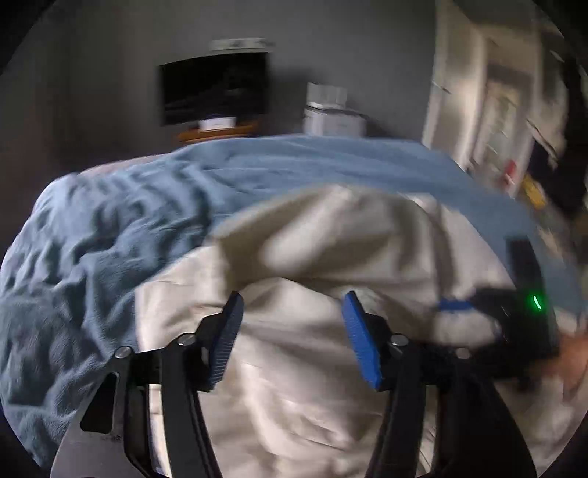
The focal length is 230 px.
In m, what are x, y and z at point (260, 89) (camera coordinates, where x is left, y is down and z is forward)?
(0.211, -0.948, 1.169)

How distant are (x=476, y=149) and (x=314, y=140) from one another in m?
2.065

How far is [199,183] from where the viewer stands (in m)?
0.435

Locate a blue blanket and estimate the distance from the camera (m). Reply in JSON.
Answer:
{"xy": [110, 220], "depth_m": 0.315}

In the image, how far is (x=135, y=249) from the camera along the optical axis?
28.6 cm

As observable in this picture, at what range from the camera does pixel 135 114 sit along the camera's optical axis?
3.649ft

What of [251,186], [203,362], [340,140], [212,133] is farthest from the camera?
[212,133]

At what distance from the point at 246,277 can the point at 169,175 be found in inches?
15.22

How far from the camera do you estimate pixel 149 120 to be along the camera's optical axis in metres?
1.175

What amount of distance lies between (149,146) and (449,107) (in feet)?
7.902

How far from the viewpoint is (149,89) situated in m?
1.050

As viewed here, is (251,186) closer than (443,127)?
Yes

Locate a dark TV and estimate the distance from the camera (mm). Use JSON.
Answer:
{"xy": [215, 88], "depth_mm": 1105}

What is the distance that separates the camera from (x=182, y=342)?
7.0 cm

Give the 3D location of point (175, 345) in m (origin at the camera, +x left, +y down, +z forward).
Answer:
(0.043, 0.038, 0.067)

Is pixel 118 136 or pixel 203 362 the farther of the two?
pixel 118 136

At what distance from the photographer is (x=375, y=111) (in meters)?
1.435

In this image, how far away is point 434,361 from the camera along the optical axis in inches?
2.44

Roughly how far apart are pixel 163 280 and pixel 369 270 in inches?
8.94
